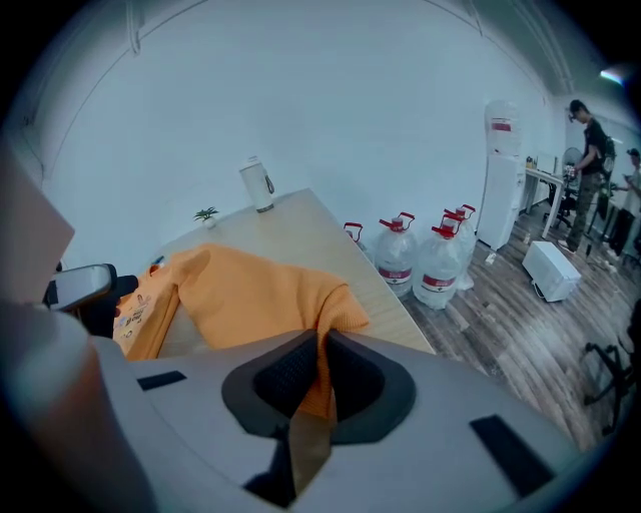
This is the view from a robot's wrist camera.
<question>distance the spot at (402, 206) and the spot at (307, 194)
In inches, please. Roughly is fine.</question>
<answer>26 inches</answer>
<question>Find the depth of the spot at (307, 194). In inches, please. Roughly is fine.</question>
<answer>23 inches</answer>
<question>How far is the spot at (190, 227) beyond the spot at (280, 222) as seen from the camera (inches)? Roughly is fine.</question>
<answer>13 inches</answer>
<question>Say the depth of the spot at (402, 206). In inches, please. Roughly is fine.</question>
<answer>35 inches</answer>
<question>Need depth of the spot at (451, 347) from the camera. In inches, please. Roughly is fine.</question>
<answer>25 inches</answer>
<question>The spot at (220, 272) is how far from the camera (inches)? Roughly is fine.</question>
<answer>8 inches</answer>
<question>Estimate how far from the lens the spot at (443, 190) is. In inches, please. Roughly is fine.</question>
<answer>34 inches</answer>
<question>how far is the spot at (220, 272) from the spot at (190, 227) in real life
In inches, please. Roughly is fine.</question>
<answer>32 inches</answer>
